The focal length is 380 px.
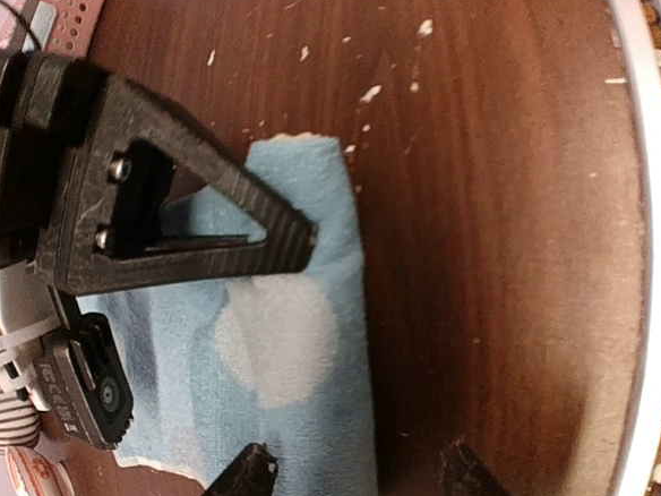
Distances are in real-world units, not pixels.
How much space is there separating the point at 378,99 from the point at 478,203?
0.172 ft

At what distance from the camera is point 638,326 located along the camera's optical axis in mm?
83

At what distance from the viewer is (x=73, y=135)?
82 mm

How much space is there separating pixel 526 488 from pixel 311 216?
0.114 m

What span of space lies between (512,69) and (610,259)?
67mm

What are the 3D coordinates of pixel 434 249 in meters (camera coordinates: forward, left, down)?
(0.118, -0.033, 0.000)

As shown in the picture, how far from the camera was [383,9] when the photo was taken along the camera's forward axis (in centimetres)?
13.0

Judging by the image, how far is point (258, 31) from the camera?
0.539 ft

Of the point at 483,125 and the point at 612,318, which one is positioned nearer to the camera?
the point at 612,318

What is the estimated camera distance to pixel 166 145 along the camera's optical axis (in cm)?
9.7

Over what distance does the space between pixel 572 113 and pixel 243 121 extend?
0.132m

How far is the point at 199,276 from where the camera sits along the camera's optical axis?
4.32 inches

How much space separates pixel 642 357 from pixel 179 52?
10.35 inches

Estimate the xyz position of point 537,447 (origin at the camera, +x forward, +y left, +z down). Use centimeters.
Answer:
(9.6, -6.5, 6.3)

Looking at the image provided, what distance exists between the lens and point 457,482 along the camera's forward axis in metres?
0.068

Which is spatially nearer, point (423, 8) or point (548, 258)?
point (548, 258)

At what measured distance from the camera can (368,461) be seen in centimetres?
10.8

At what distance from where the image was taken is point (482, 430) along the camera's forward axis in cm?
10.6

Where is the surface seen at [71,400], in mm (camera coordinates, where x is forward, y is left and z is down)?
(114, 99, 56)

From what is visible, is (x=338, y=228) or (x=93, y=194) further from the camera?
(x=338, y=228)

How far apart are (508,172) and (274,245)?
0.244 ft
